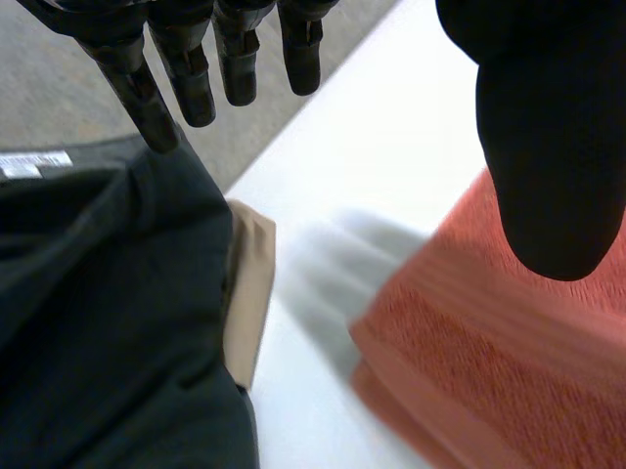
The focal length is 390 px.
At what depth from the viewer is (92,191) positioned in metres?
0.285

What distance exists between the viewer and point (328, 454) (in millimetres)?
188

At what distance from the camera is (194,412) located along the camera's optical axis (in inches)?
7.96

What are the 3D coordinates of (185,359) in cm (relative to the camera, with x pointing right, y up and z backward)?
(-7.3, -6.9, -21.6)

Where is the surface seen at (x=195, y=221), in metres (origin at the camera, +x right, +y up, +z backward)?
(-0.076, 0.011, -0.246)

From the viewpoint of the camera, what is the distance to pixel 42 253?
15.7 centimetres

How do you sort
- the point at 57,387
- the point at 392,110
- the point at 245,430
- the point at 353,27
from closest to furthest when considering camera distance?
the point at 57,387 → the point at 245,430 → the point at 392,110 → the point at 353,27

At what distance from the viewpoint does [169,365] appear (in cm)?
20.8

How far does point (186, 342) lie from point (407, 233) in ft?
0.488

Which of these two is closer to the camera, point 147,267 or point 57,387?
point 57,387

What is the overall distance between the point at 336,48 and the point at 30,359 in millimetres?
588

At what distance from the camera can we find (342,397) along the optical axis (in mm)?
201

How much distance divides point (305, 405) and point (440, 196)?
0.150 m

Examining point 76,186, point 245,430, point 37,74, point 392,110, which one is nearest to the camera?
point 245,430

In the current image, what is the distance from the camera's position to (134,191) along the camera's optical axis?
20.0 cm

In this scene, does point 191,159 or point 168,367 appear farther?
point 191,159

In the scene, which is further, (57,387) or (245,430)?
(245,430)

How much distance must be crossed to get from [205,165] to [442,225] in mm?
438

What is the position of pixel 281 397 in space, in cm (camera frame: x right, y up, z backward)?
(-2.0, -9.5, -22.8)

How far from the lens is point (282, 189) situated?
1.438ft

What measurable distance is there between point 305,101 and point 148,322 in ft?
1.594

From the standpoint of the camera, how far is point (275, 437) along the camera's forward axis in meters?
0.214

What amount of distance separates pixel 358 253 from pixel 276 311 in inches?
3.01
